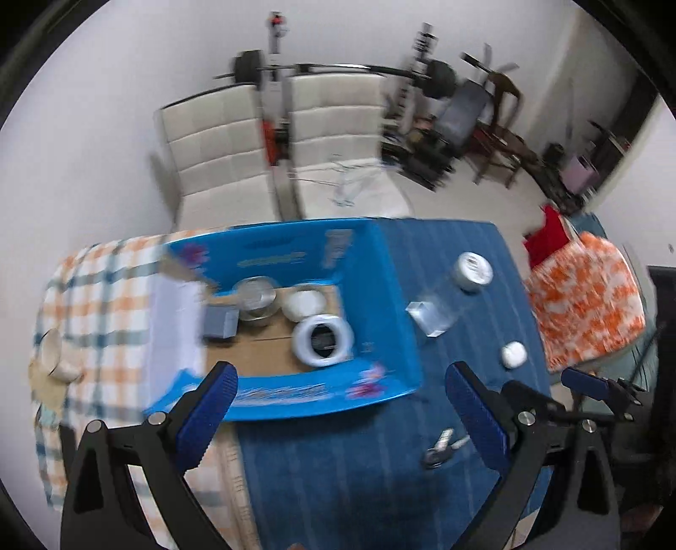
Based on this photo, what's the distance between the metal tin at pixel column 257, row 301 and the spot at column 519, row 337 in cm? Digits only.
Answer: 49.5
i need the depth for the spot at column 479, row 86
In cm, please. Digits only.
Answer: 124.6
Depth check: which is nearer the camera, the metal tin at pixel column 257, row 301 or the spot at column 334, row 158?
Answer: metal tin at pixel column 257, row 301
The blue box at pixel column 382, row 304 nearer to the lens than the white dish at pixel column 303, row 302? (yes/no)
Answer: yes
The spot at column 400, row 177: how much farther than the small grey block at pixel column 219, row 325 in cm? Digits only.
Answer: 132.1
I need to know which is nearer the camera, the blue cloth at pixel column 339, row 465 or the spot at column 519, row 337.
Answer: blue cloth at pixel column 339, row 465
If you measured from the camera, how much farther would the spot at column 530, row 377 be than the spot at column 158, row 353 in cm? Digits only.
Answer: 10.3
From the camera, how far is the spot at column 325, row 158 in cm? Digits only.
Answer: 101.8
